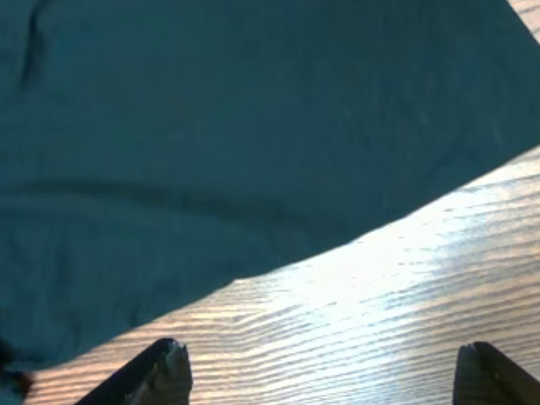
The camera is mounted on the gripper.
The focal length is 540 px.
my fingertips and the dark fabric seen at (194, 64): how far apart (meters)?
0.255m
